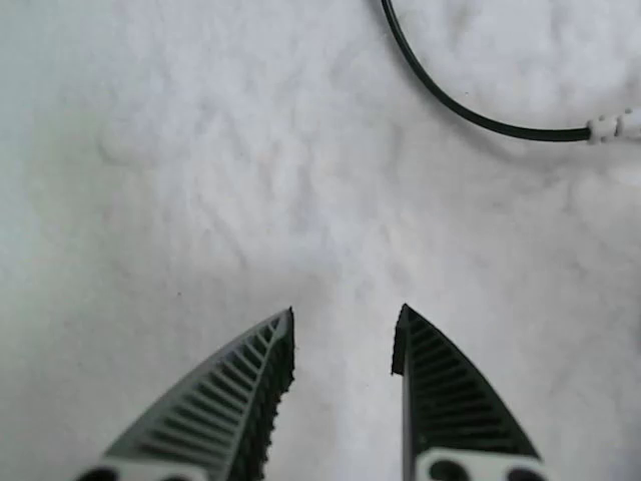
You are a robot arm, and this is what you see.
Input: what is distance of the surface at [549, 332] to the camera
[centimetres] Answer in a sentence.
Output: Relative to the camera, the surface at [549, 332] sits at a depth of 14.1cm.
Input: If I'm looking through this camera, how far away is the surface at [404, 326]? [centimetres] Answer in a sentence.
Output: The surface at [404, 326] lies at roughly 11.3cm from the camera.
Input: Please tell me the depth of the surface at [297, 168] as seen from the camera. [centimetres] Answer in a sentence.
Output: The surface at [297, 168] appears at a camera distance of 15.2cm.
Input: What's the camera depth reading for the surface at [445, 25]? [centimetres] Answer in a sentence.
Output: The distance from the camera to the surface at [445, 25] comes out to 14.7cm.
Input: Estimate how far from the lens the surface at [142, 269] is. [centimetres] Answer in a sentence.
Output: From where the picture was taken, the surface at [142, 269] is about 15.9cm away.
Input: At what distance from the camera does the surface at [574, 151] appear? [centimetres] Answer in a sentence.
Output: From where the picture was taken, the surface at [574, 151] is about 14.1cm away.
